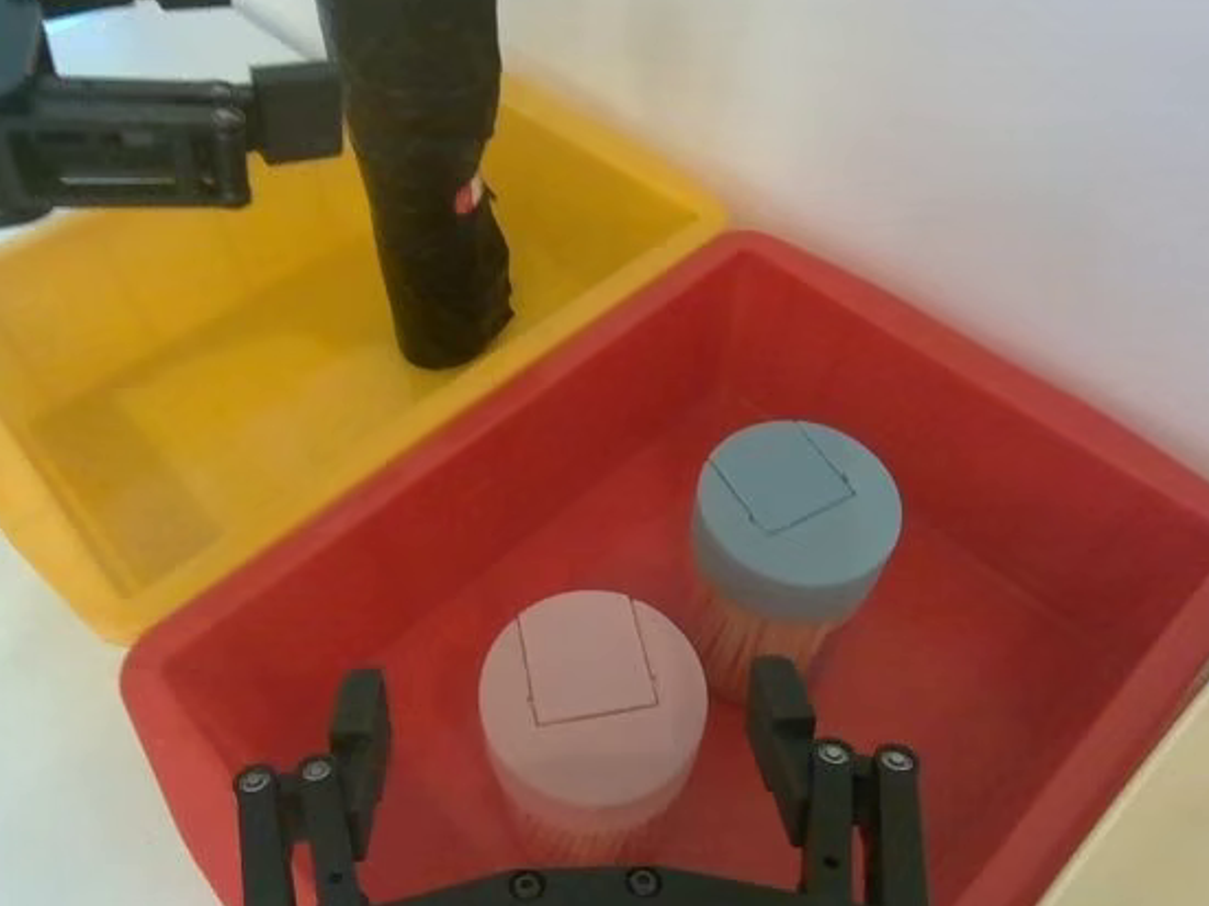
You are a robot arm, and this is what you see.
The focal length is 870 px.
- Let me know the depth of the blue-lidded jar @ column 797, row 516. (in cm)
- About 20.7 centimetres.
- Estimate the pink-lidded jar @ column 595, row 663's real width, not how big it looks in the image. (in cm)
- About 4.9 centimetres.
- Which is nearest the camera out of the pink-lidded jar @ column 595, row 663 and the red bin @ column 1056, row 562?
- The pink-lidded jar.
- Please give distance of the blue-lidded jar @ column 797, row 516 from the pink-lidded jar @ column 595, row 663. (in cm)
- About 6.1 centimetres.
